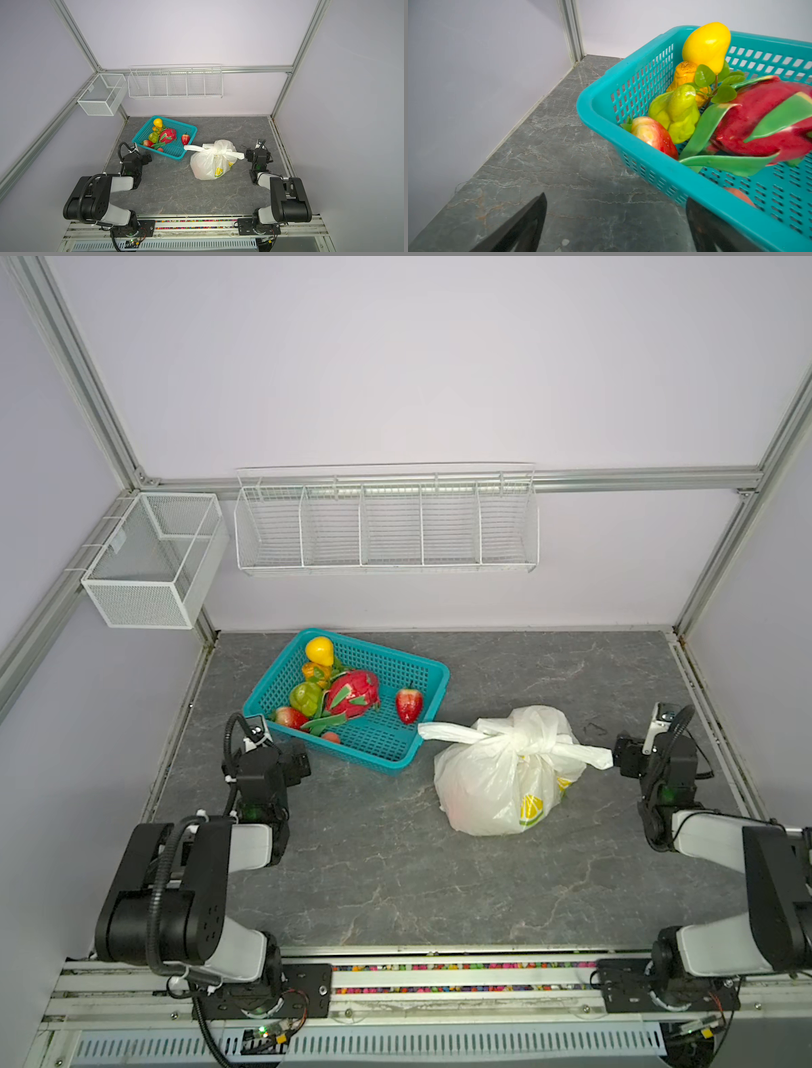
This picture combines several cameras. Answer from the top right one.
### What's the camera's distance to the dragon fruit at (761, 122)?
Around 12.9 centimetres

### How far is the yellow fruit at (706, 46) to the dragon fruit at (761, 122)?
Around 9.5 centimetres

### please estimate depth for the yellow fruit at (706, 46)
Around 16.7 centimetres

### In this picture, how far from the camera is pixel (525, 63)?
Around 30.3 centimetres

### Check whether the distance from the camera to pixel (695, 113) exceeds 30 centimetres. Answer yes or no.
No

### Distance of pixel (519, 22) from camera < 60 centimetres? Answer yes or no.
Yes

